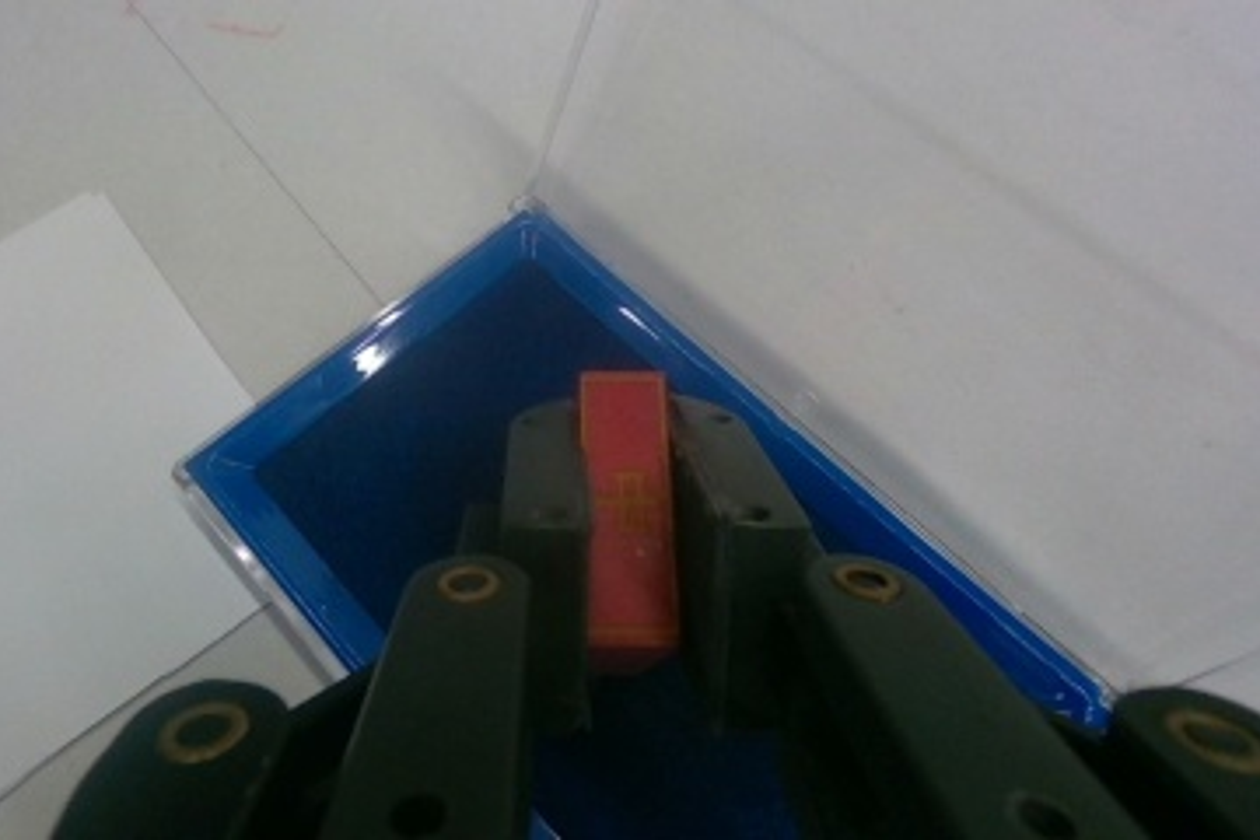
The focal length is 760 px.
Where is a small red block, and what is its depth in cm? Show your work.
Position in the image: (628, 526)
Edges: (622, 371), (634, 665)
Span in pixels = √((634 − 622)² + (665 − 371)²) = 294 px
Physical span ≈ 3.7 cm
Depth = focal length × physical span ÷ span in pixels = 760 × 3.7 ÷ 294 = 9.6 cm
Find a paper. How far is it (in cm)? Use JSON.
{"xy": [1, 474], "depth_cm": 14.7}
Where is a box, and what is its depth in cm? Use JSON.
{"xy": [390, 435], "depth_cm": 13.4}
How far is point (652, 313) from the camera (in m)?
0.142
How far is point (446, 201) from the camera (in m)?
0.175
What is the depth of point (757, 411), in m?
0.134
